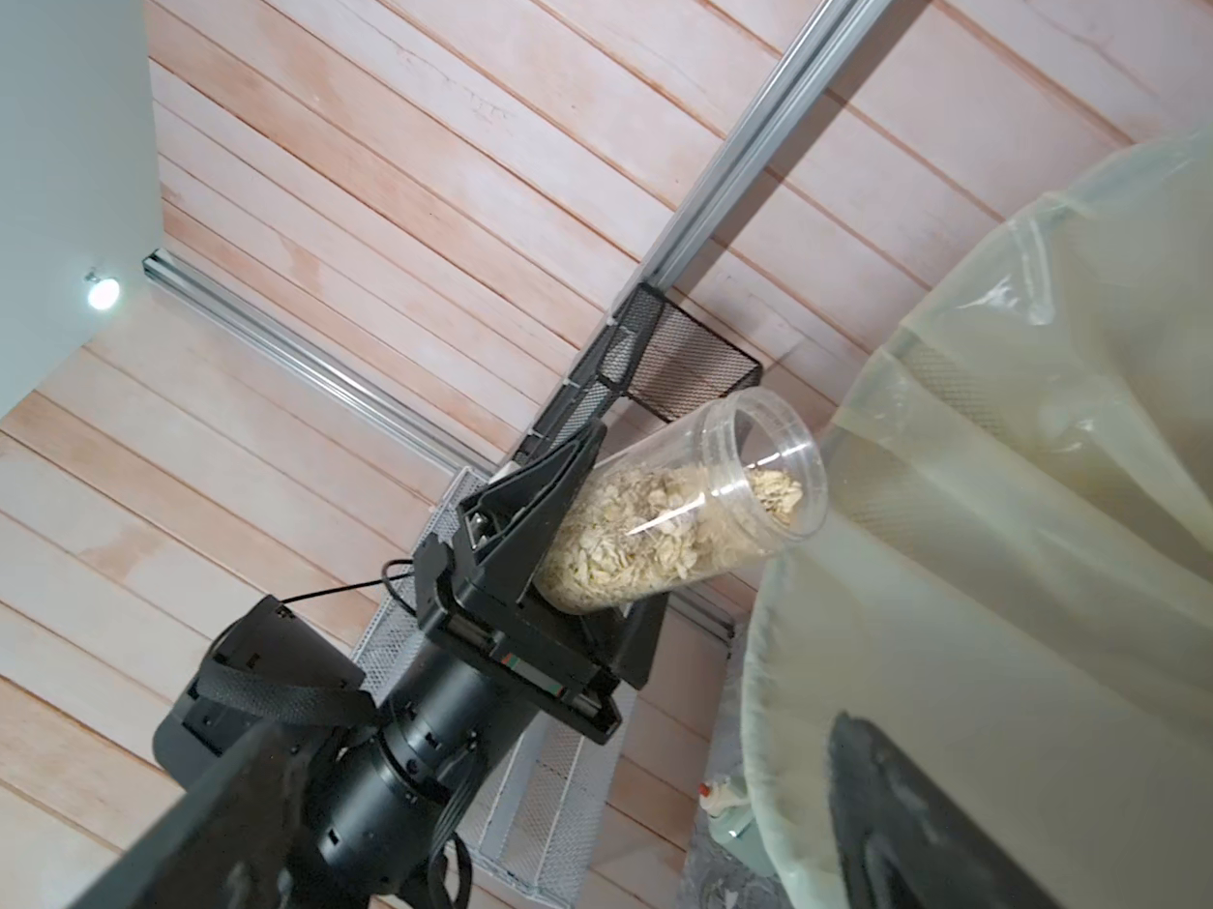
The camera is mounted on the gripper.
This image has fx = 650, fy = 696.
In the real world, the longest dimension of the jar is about 10.8 centimeters.
